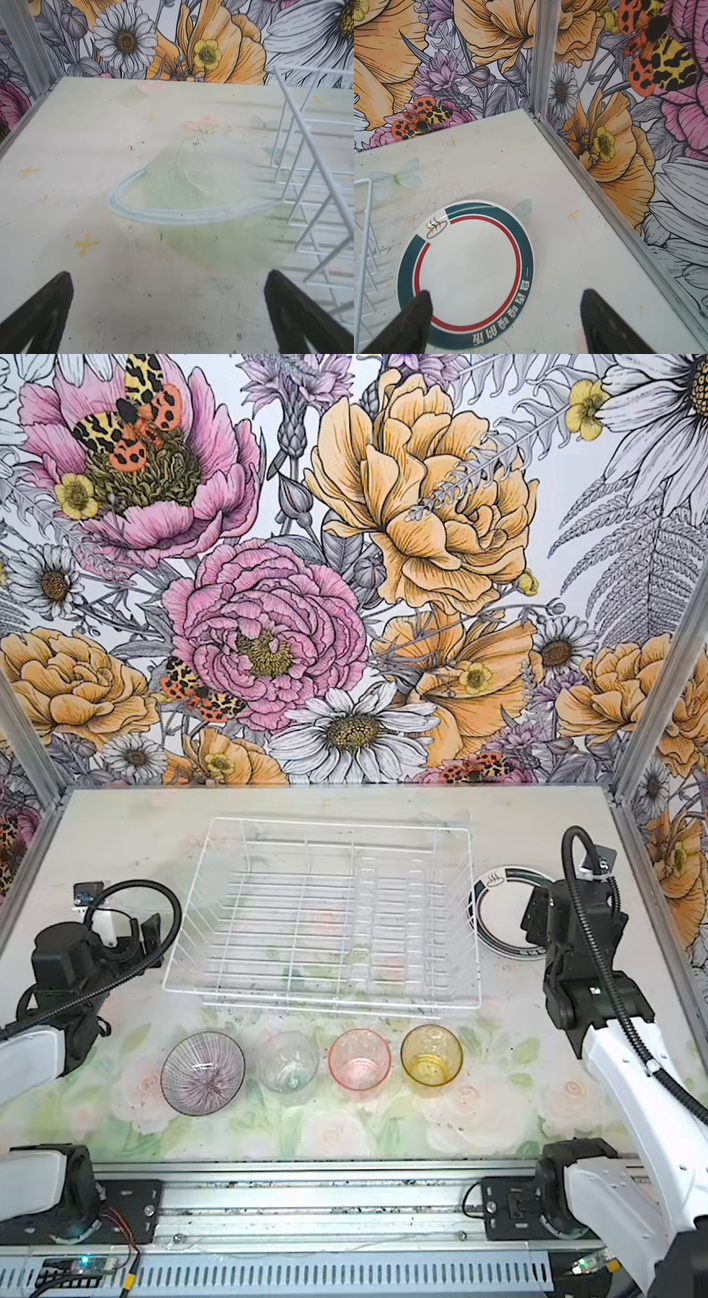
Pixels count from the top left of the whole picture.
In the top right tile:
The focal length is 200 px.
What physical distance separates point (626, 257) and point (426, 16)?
50.8cm

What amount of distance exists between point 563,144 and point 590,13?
0.25 m

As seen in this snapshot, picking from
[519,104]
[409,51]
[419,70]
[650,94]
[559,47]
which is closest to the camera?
[650,94]

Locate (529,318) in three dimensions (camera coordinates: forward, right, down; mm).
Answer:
(253, -3, 173)

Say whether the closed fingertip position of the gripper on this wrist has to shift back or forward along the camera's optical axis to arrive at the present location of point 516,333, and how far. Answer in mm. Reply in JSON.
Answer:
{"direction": "forward", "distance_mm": 150}

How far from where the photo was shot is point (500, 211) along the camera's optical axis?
11.91 inches

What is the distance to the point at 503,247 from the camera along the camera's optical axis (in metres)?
0.28

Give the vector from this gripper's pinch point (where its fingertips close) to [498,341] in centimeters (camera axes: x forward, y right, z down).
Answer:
(14.4, -2.7, 13.6)

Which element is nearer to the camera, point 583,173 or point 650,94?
point 650,94

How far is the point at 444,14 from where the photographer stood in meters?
0.36

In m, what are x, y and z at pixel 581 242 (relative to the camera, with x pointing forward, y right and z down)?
(0.322, 0.077, 0.099)

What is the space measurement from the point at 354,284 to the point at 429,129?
1.153 feet

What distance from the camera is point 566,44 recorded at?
430 millimetres

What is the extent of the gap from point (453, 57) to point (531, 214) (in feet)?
1.14

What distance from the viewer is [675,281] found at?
345 millimetres

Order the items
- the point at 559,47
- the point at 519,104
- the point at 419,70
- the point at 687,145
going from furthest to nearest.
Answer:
the point at 519,104, the point at 559,47, the point at 419,70, the point at 687,145

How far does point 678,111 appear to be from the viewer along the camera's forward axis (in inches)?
11.03

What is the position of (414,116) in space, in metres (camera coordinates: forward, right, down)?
(0.450, -0.281, -0.134)

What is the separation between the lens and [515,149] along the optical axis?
447 millimetres

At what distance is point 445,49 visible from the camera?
0.40m

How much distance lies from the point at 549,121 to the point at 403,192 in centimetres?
41.0

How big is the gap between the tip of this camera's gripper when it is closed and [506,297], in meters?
0.17

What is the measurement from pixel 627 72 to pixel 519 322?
1.210 ft

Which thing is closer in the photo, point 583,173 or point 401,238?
point 401,238

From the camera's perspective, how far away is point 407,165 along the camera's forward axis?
0.40 metres

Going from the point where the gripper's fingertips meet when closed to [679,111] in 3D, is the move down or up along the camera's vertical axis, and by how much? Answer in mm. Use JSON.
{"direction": "up", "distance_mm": 132}

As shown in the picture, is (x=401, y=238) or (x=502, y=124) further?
(x=502, y=124)
